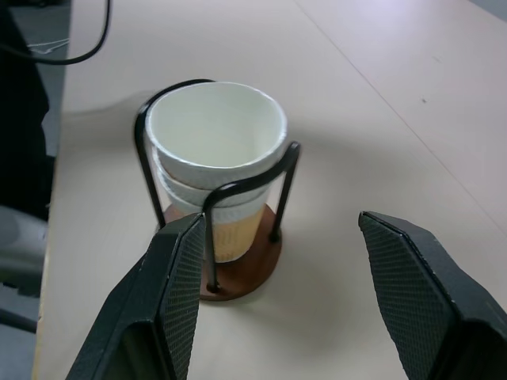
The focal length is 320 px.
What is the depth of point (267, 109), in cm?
18.0
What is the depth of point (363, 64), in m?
0.455
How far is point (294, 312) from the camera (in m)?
0.234
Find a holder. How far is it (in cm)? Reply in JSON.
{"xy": [211, 292], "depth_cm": 22.9}
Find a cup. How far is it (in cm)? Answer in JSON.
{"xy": [217, 134], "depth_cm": 19.9}
